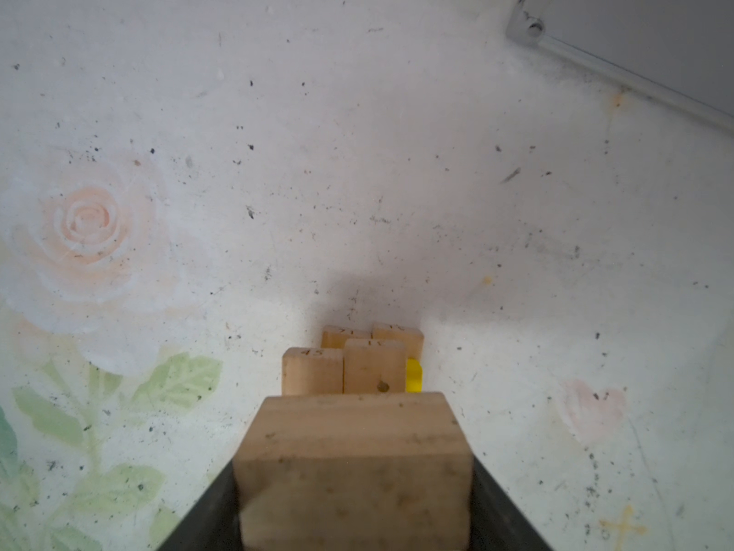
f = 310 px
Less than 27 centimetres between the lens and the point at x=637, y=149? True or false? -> True.
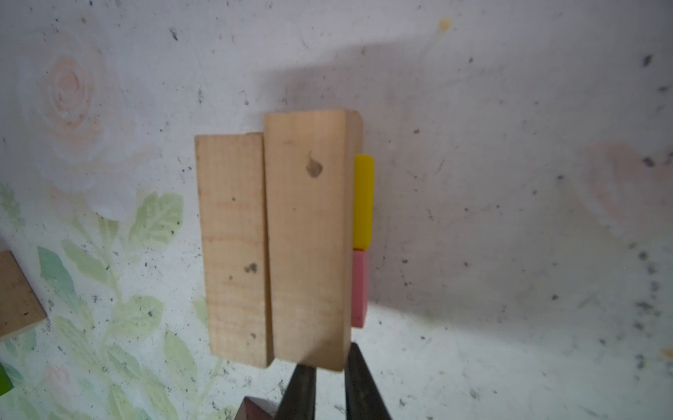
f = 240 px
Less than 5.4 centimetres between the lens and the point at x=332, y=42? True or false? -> False.
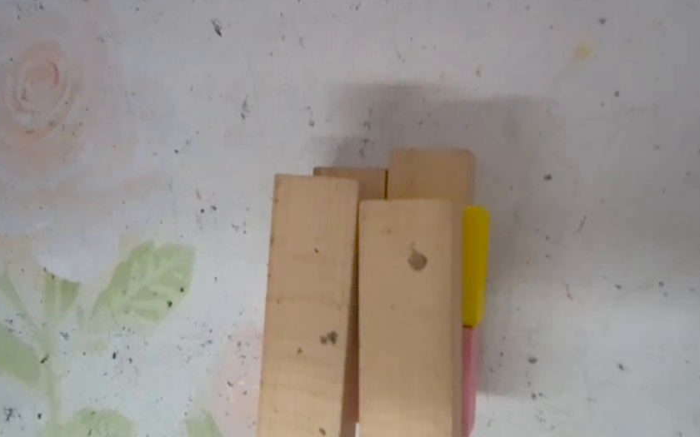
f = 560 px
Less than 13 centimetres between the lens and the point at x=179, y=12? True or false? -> False.
